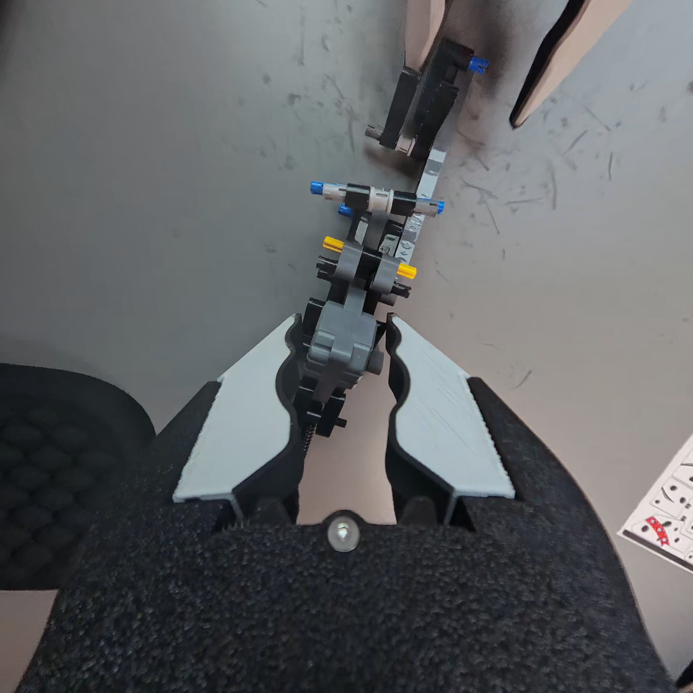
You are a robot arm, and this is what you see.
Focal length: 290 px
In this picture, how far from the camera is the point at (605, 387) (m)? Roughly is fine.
About 0.18 m.
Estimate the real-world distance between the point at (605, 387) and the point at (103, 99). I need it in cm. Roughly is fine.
About 32 cm.
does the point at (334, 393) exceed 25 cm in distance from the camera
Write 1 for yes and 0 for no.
0
